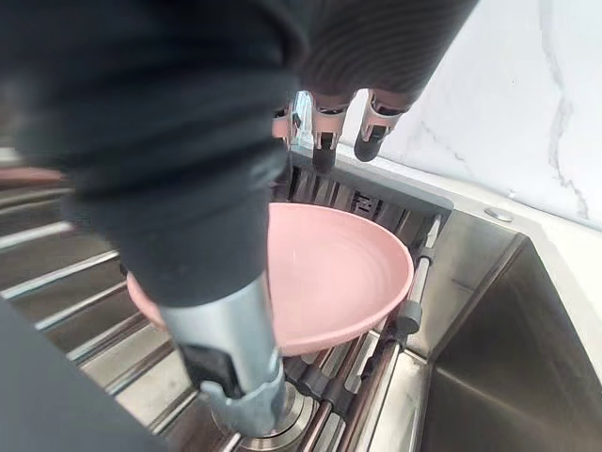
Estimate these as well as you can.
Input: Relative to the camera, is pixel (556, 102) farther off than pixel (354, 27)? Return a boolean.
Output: true
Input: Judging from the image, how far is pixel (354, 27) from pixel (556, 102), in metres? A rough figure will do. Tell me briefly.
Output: Best guess: 0.40 metres.
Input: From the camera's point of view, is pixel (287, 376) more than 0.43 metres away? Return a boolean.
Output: false
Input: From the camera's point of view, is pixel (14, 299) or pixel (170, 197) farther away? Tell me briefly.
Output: Pixel (14, 299) is the farther one.
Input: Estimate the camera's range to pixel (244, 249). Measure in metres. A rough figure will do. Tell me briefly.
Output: Roughly 0.07 metres.
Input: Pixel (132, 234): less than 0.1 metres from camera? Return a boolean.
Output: true
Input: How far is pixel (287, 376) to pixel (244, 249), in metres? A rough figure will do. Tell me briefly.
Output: Close to 0.15 metres.
